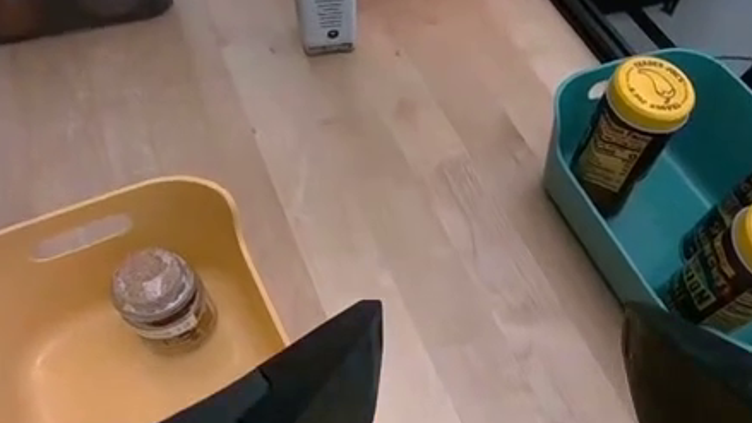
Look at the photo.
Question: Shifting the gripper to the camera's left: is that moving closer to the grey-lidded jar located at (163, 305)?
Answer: yes

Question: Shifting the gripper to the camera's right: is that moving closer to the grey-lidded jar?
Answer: no

